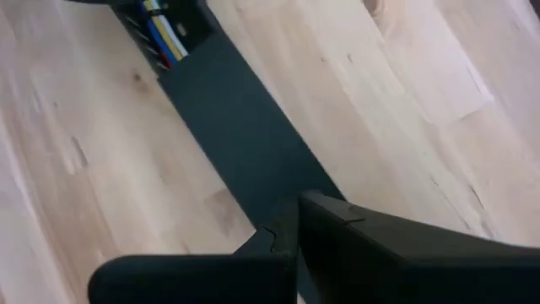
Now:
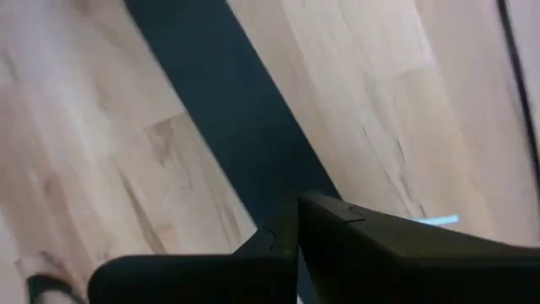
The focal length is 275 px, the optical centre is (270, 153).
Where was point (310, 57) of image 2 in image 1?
[364, 111]
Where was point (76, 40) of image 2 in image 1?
[137, 120]
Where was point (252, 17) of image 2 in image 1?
[302, 80]
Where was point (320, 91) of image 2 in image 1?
[379, 143]
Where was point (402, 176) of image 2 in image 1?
[483, 223]
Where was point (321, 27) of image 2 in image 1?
[371, 81]
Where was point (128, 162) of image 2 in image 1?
[191, 234]
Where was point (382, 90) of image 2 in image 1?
[445, 135]
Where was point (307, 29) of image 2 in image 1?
[358, 84]
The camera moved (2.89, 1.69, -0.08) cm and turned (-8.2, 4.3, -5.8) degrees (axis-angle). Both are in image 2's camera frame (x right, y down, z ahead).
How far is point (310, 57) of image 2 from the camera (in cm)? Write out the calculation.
Same point in image 1: (364, 111)
Lens distortion: small
Corrected for the turn = (364, 111) rotated by (8.2, -4.3, 5.8) degrees = (350, 80)
Parallax in x = 350 - 310 = 40 px
Pixels from centre = 350 - 270 = 80 px
Depth = (focal length * move right - pixels from centre * move ahead) / parallax = (275 * 2.89 - 80 * (-0.08)) / 40 = (794.75 - (-6.4)) / 40 = 801.15 / 40 = 20.0 cm
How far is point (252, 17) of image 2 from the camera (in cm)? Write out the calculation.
Same point in image 1: (302, 80)
Lens distortion: small
Corrected for the turn = (302, 80) rotated by (8.2, -4.3, 5.8) degrees = (292, 39)
Parallax in x = 292 - 252 = 40 px
Pixels from centre = 292 - 270 = 22 px
Depth = (focal length * move right - pixels from centre * move ahead) / parallax = (275 * 2.89 - 22 * (-0.08)) / 40 = (794.75 - (-1.76)) / 40 = 796.51 / 40 = 19.9 cm
